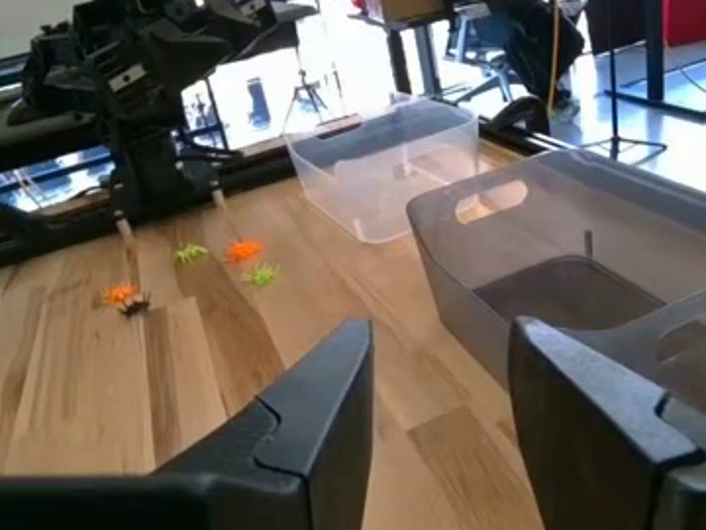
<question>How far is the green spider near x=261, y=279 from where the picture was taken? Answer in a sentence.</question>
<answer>Along the camera's viewing axis, the green spider near x=261, y=279 is 54.1 cm out.</answer>
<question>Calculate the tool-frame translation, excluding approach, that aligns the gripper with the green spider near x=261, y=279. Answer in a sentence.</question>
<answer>The in-plane displacement from the gripper axis to the green spider near x=261, y=279 amounts to 11.7 cm to the left and 17.1 cm down.</answer>
